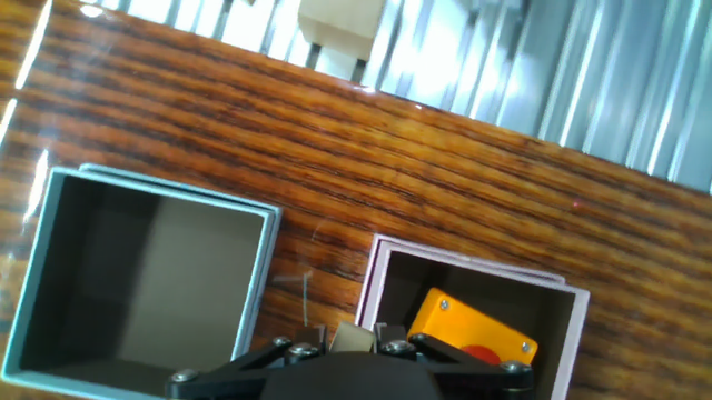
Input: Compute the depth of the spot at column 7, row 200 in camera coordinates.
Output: ~411 mm.
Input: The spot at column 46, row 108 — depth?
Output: ~414 mm.
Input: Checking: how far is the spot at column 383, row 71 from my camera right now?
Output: ~429 mm.
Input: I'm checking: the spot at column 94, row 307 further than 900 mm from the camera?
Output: No.
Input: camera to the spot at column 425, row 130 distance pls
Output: ~427 mm.
